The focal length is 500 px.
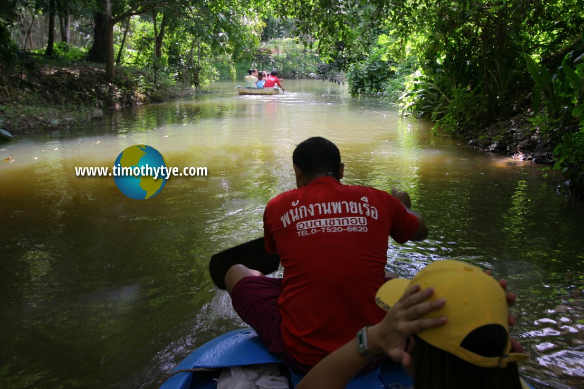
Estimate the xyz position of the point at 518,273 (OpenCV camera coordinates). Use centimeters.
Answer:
(168, 59, 372)

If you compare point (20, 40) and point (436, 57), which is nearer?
point (436, 57)

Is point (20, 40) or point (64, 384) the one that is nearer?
point (64, 384)

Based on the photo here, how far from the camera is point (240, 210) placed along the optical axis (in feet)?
17.2

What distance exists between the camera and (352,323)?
1.86 meters

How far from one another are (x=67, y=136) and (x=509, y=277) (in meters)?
9.09

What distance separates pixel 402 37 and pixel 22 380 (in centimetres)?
704

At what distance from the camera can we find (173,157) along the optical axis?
7794mm

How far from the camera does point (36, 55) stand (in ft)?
51.0

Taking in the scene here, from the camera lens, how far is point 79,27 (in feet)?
81.5

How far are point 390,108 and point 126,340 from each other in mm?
14059

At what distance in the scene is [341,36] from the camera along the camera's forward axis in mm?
7041

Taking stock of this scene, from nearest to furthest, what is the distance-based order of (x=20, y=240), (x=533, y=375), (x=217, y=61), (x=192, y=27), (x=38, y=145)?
(x=533, y=375) < (x=20, y=240) < (x=38, y=145) < (x=192, y=27) < (x=217, y=61)

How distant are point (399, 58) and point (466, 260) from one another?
24.1 feet

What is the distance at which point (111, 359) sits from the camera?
110 inches

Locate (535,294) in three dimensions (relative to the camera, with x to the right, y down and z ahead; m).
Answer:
(1.64, 0.68, 3.39)

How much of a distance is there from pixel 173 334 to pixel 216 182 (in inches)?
137

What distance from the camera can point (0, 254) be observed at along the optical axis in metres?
4.14

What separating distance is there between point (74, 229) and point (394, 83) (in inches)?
609

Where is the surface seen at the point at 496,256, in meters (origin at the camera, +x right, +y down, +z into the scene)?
(1.64, 0.50, 4.03)

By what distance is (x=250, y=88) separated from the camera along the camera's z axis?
21.7 m

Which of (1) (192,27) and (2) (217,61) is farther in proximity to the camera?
(2) (217,61)

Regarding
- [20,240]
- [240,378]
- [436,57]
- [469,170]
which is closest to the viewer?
[240,378]
